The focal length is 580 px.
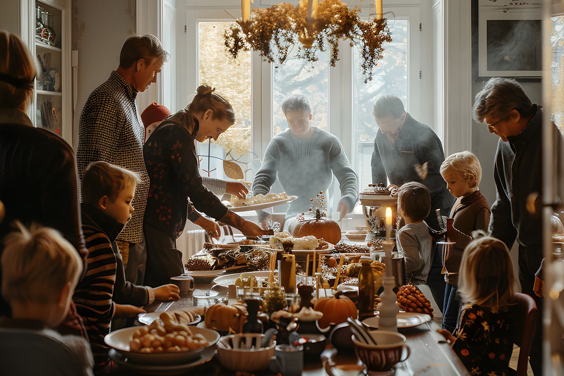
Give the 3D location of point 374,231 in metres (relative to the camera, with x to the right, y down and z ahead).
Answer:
(0.46, 0.22, 2.91)

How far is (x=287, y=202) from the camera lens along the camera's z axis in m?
3.51

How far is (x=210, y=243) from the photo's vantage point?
2.85 m

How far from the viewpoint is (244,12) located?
231cm

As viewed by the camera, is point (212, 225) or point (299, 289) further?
point (212, 225)

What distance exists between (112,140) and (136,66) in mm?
414

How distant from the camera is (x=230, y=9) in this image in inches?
169

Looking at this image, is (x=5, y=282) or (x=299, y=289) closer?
(x=5, y=282)

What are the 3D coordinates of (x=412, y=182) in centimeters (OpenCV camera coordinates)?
(77, -3, 342)

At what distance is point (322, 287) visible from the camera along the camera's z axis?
214 centimetres

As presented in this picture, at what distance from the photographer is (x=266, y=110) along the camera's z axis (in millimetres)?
4296

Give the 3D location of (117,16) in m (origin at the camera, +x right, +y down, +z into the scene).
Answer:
(-1.11, -1.16, 3.87)

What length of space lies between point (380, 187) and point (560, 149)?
181 centimetres

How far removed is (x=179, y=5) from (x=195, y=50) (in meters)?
0.35

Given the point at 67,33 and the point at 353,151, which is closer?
the point at 67,33

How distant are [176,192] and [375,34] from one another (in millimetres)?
1085

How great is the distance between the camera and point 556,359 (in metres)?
1.18

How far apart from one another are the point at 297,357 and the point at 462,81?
3.05 meters

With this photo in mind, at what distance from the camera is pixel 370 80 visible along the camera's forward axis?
419 cm

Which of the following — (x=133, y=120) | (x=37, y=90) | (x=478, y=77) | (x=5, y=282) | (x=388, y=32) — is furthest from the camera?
(x=478, y=77)

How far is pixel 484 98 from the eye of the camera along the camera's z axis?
2057 mm

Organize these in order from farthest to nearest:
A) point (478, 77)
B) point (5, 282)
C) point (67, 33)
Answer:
point (478, 77)
point (67, 33)
point (5, 282)

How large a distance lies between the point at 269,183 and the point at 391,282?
2455 mm
